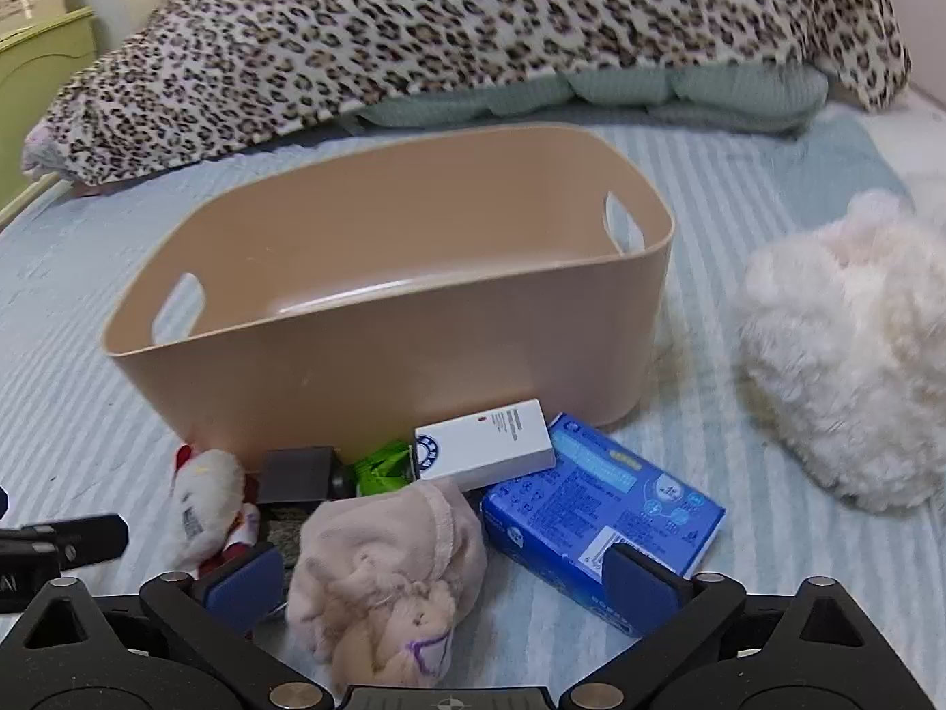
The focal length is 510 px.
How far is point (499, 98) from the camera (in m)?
0.59
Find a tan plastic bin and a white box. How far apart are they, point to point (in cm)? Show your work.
Tan plastic bin: pixel (424, 354), depth ≈ 21.4 cm
White box: pixel (487, 445), depth ≈ 22.6 cm
Gap in the image plane ≈ 4.7 cm
Depth gap = 22.6 - 21.4 = 1.2 cm
Distance = sqrt(gap in the image plane^2 + depth gap^2) = sqrt(4.7^2 + 1.2^2) = 4.9 cm
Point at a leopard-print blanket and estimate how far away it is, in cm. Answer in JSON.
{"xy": [487, 40], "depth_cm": 49.1}
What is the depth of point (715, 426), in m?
0.26
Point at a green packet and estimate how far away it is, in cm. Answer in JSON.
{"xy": [383, 473], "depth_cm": 25.1}
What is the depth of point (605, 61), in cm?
48.5
